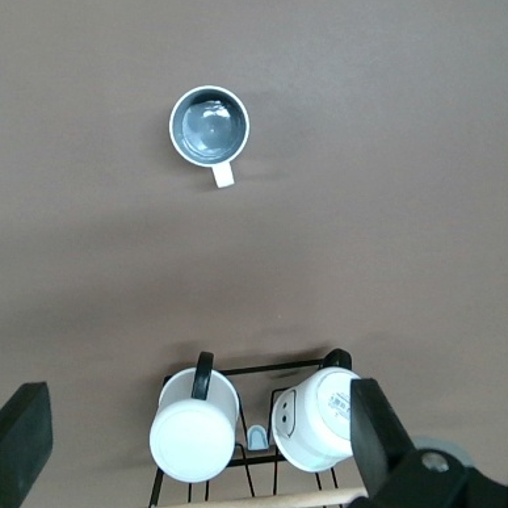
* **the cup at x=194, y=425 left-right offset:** 2.5 centimeters to the left
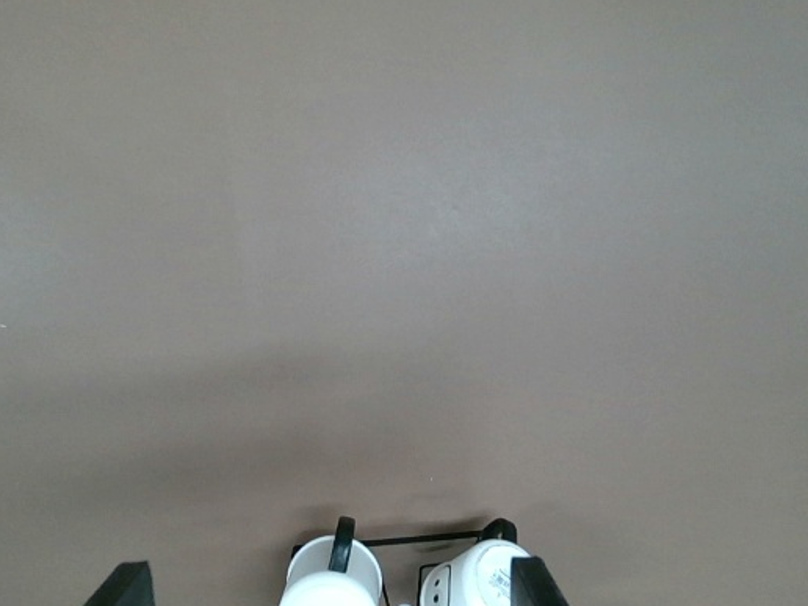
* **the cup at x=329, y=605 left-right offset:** 2.3 centimeters to the left
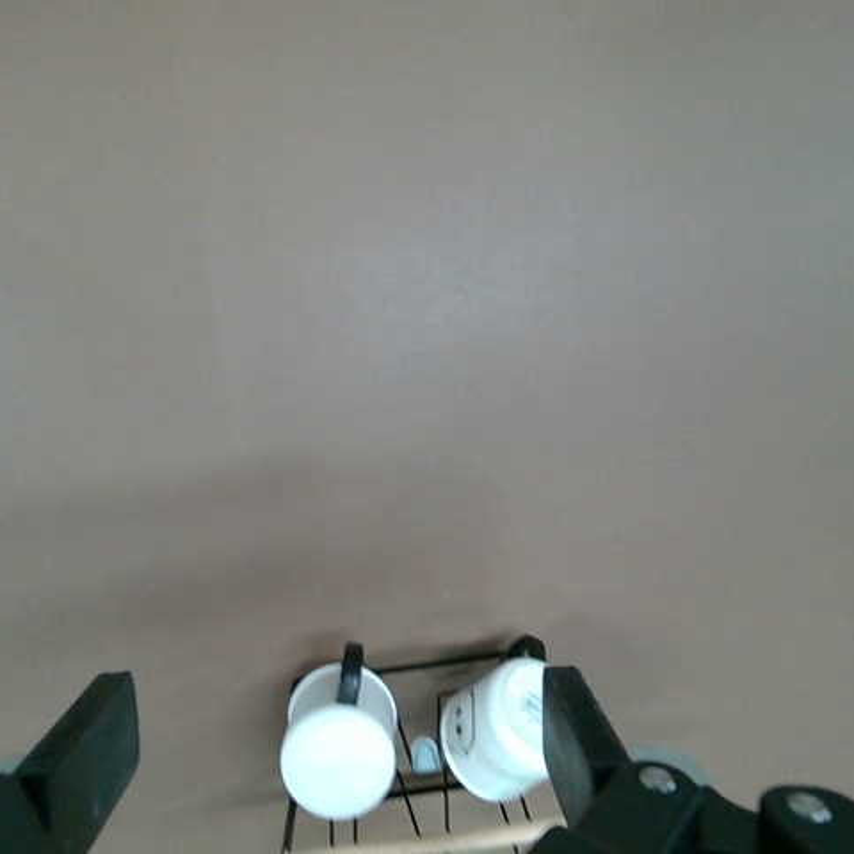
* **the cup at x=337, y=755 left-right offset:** 2.3 centimeters to the left
